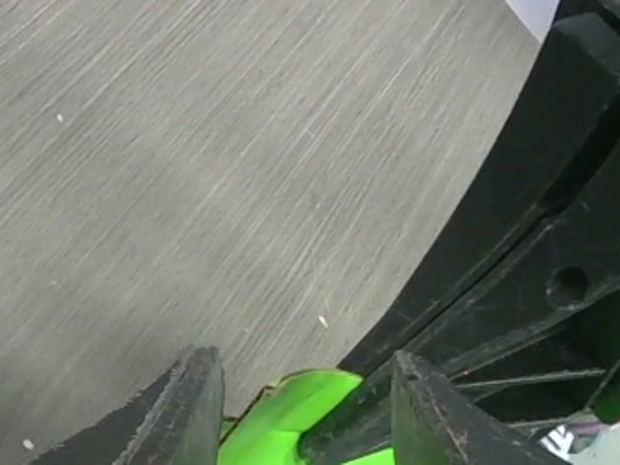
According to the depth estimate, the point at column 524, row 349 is 18.4 centimeters from the camera.
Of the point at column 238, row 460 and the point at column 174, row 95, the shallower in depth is the point at column 238, row 460.
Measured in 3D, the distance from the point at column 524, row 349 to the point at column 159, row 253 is 26.5 centimeters.
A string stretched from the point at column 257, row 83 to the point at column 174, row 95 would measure 6.0 centimeters.
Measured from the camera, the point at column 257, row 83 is 47.3 centimeters away.
